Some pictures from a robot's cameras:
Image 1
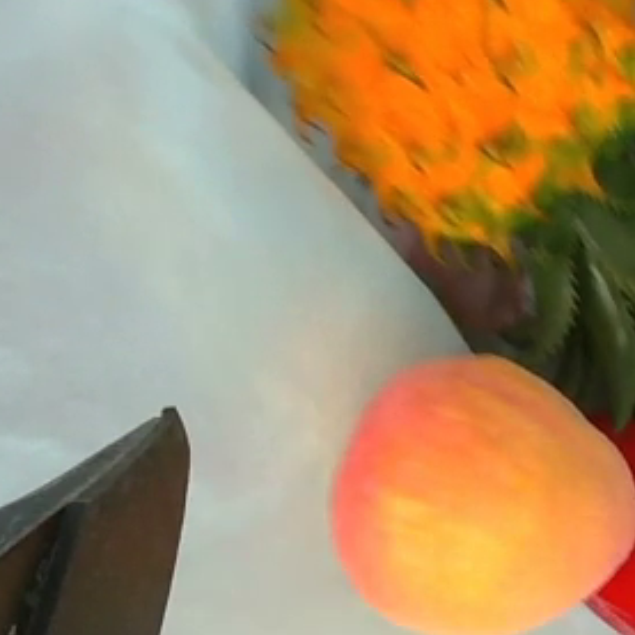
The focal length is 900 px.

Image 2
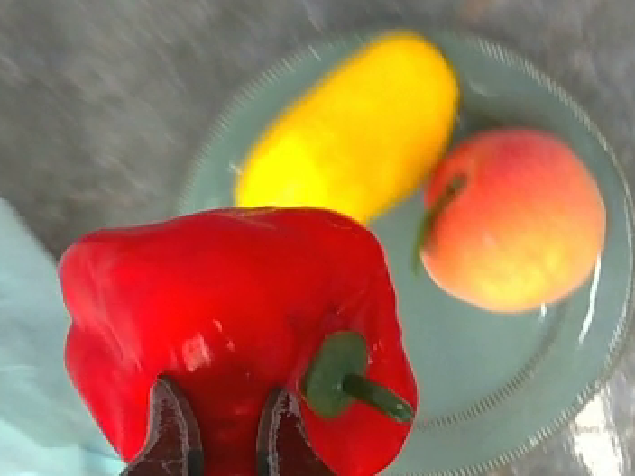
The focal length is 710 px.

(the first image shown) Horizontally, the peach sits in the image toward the right.
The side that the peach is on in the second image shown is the right.
